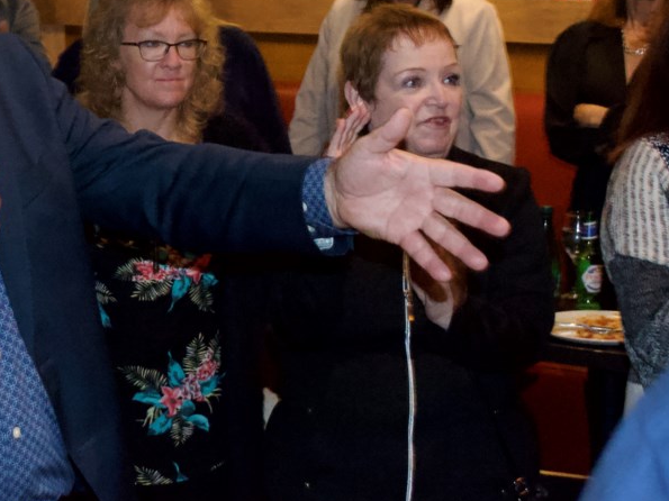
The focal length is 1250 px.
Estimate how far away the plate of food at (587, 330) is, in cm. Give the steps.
Edge pixels: (553, 325), (623, 329)
Actual span: about 19.1 cm
Apparent span = sqrt((623 - 553)^2 + (329 - 325)^2) = 70 px
Depth = focal length * actual span / apparent span = 1250 * 19.1 / 70 = 341.1 cm
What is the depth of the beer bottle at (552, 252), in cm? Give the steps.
Edge pixels: (544, 206), (558, 300)
Actual span: about 28.8 cm
Apparent span = sqrt((558 - 544)^2 + (300 - 206)^2) = 95 px
Depth = focal length * actual span / apparent span = 1250 * 28.8 / 95 = 378.9 cm
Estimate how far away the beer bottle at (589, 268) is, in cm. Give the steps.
Edge pixels: (588, 215), (590, 309)
Actual span: about 28.1 cm
Apparent span = sqrt((590 - 588)^2 + (309 - 215)^2) = 94 px
Depth = focal length * actual span / apparent span = 1250 * 28.1 / 94 = 373.7 cm
